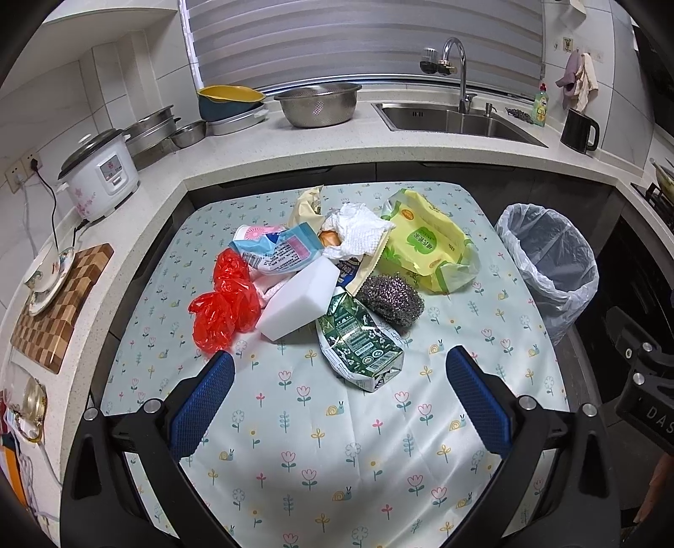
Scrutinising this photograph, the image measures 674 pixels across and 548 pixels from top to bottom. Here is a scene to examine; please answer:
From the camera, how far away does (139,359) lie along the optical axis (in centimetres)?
31.0

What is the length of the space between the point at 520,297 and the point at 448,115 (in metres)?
0.916

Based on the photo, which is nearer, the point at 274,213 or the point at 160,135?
the point at 274,213

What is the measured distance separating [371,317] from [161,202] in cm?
54.5

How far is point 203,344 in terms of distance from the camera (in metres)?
0.276

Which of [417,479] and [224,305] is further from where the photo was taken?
[224,305]

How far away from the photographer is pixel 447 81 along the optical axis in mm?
861

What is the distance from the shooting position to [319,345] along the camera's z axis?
284 mm

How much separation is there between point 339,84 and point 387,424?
0.915m

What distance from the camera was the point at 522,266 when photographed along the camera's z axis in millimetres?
347

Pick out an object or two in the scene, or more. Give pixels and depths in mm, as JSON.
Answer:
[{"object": "flattened green carton", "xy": [358, 344], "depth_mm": 282}, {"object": "blue-and-pink wrapper", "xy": [277, 249], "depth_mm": 299}, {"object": "crumpled red plastic bag", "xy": [225, 306], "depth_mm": 285}, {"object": "steel scouring ball", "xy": [392, 299], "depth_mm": 267}, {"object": "table", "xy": [337, 443], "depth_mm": 226}, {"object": "yellow wipes packet", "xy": [426, 249], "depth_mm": 355}]

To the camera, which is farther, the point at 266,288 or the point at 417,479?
the point at 266,288

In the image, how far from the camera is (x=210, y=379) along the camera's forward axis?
0.285 feet

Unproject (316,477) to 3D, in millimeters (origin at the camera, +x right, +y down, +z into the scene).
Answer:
(-21, 206, 202)

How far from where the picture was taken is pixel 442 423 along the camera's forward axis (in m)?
0.224

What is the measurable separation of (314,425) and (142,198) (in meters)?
0.702

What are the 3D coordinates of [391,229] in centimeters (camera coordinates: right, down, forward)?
(6.9, -5.7, 32.6)

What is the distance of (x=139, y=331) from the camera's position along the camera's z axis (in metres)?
0.347
